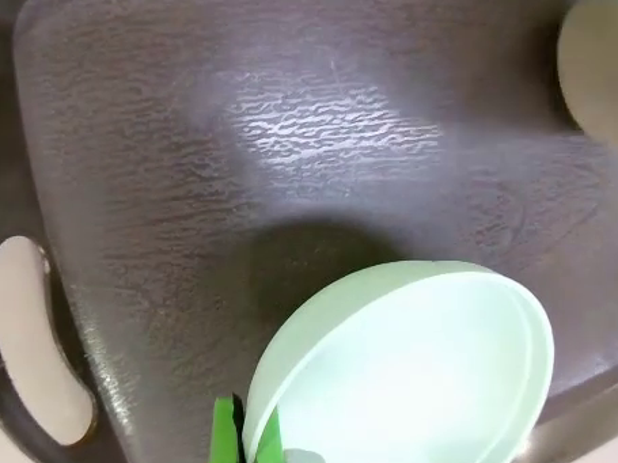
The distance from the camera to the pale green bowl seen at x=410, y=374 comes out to 17.4 centimeters.
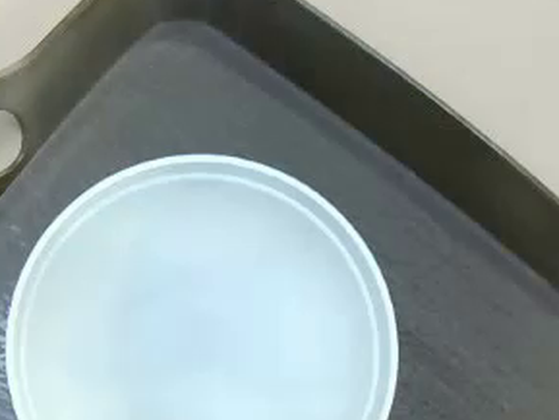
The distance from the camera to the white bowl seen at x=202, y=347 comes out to 23.6 centimeters.
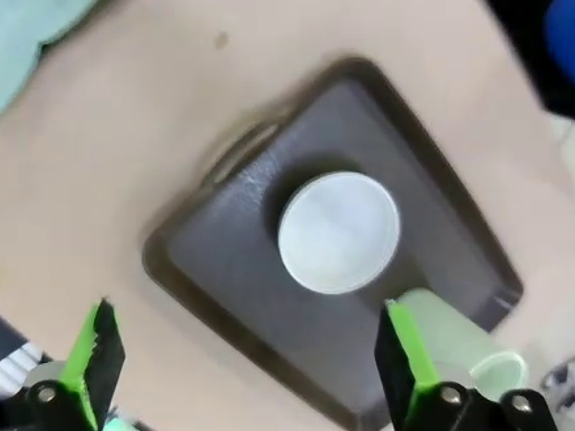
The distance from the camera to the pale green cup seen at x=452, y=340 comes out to 42.2 centimeters.
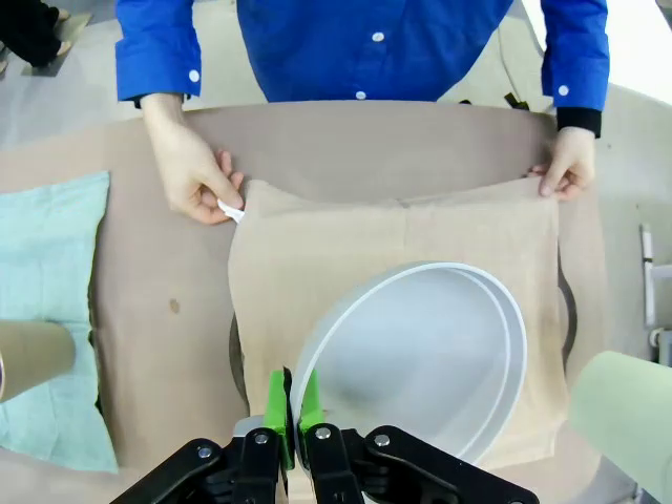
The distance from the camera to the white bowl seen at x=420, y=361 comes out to 18.8 centimeters.
